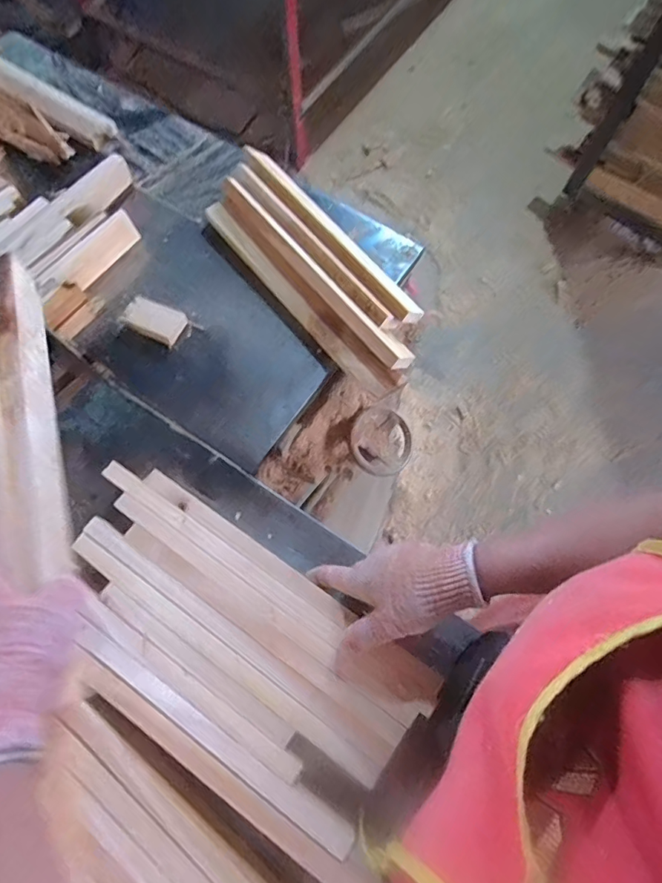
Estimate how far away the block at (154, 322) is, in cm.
62.4
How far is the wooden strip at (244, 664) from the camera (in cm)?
44.7
